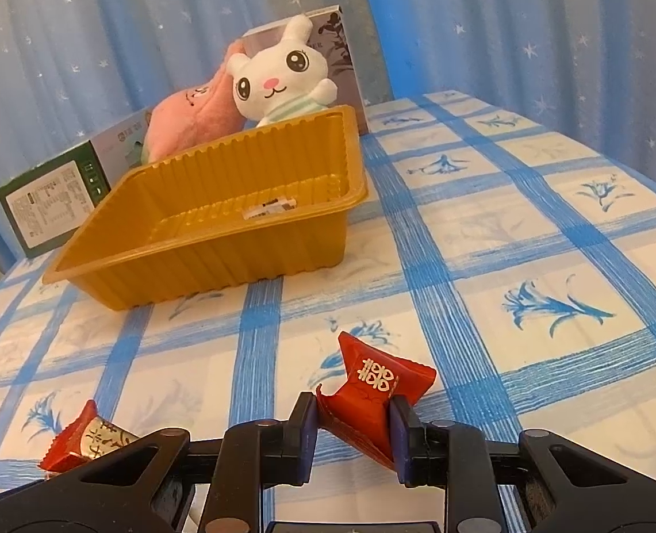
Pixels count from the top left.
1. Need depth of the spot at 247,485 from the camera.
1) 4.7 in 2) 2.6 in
2) 2.6 in
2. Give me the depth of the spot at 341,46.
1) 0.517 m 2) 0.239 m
1) 0.517 m
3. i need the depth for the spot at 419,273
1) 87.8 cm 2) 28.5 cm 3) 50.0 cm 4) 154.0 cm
2) 28.5 cm
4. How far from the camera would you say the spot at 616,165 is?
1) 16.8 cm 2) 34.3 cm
2) 34.3 cm
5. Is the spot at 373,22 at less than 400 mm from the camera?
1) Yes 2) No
2) No
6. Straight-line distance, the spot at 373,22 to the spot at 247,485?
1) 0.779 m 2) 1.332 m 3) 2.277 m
1) 0.779 m
